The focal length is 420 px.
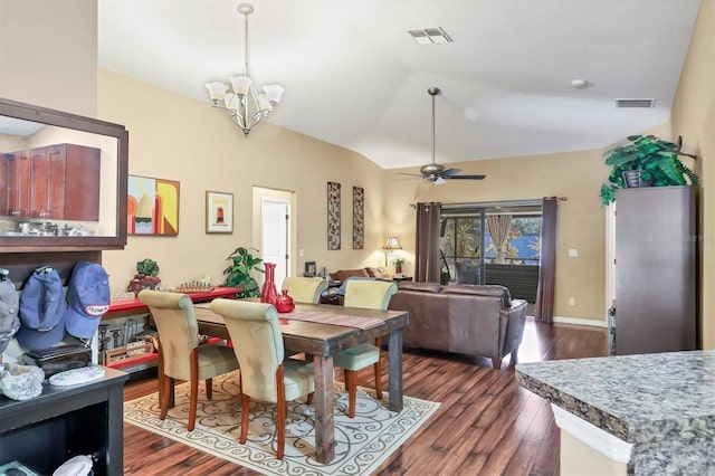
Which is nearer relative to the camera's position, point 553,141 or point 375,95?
point 375,95

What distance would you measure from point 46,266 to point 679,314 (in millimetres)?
3843

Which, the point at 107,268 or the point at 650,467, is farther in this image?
the point at 107,268

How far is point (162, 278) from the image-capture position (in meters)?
4.79

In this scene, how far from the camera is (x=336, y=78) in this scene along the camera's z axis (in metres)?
5.18

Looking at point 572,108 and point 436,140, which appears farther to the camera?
point 436,140

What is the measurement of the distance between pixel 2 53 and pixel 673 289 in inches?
160

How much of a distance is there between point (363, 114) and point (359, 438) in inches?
187

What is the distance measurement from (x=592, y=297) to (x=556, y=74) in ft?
13.6

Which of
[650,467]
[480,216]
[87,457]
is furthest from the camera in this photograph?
[480,216]

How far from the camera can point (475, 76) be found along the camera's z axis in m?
4.84

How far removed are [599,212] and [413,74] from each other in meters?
4.06

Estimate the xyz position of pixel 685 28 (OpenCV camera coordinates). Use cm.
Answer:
(257, -164, 332)

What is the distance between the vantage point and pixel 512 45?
13.0 ft

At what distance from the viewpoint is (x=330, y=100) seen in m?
5.76

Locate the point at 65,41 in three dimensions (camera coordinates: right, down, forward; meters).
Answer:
(-1.21, -0.81, 1.76)

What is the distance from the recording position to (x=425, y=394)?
376cm

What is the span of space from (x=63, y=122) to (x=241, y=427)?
84.2 inches

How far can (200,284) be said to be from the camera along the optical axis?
5051 mm

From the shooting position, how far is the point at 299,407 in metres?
3.51

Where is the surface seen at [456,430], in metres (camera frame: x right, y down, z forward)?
(0.71, 1.38, 3.05)

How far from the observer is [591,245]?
702 centimetres

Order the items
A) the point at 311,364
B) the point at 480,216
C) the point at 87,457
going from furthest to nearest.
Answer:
1. the point at 480,216
2. the point at 311,364
3. the point at 87,457
